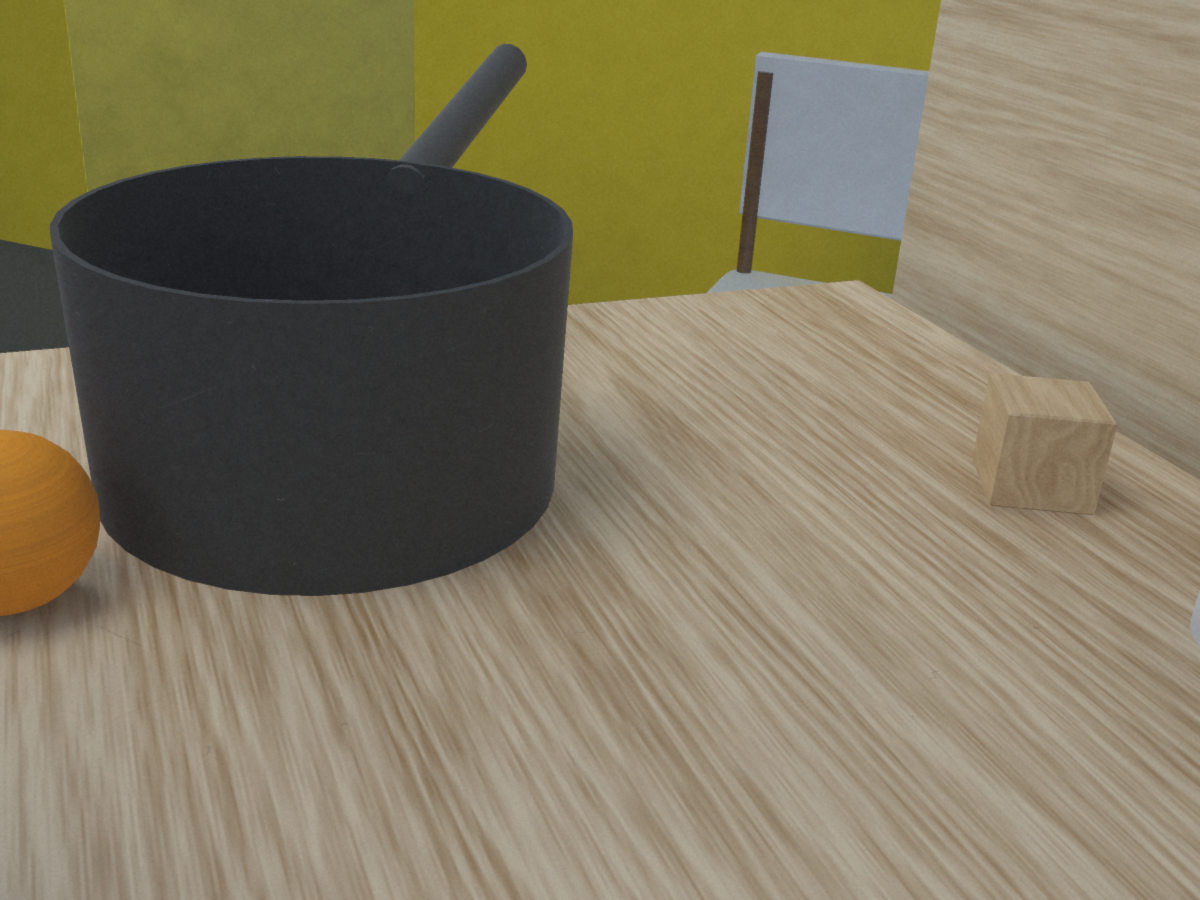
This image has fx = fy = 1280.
estimated depth of point column 45, row 215	363.1cm
Euclidean the block @ column 1043, row 444–point column 477, row 258	26.6cm
point column 627, row 248 camera distance	301.0cm
point column 1034, row 346 farther than the pot @ column 320, row 389 by	31.6cm
the block @ column 1043, row 444 depth from viewpoint	55.0cm
point column 915, row 889 depth	35.7cm
